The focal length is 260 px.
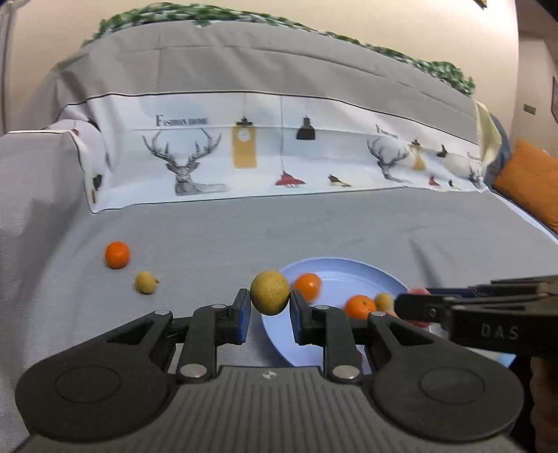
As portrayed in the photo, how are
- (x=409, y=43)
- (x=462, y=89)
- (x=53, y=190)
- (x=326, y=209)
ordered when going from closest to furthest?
1. (x=53, y=190)
2. (x=326, y=209)
3. (x=409, y=43)
4. (x=462, y=89)

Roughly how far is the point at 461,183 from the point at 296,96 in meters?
0.840

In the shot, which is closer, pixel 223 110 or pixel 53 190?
pixel 53 190

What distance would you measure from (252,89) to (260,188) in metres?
0.258

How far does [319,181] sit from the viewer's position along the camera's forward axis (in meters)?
0.669

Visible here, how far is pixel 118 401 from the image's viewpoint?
0.139ft

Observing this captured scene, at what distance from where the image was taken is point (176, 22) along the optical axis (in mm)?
472

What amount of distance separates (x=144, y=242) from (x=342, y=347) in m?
0.373

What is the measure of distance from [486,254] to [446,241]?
12.1cm

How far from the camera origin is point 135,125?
0.497m

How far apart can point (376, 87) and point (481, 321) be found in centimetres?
81.1

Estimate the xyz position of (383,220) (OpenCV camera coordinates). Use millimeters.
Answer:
(241, -28, 528)

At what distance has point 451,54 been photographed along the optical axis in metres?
0.808

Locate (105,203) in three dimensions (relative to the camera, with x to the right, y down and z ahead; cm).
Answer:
(-34.8, -6.2, 45.9)

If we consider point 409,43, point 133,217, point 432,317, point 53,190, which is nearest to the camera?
point 432,317

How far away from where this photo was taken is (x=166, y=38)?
0.471 m

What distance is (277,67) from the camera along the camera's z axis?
579 mm

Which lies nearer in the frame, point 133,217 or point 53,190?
point 53,190

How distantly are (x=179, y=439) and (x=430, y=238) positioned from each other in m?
0.573

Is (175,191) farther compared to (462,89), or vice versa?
(462,89)

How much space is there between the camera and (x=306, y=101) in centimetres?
62.8

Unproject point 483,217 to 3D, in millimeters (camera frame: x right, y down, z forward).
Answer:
(697, -50, 643)

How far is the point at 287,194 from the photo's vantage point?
1.929 ft
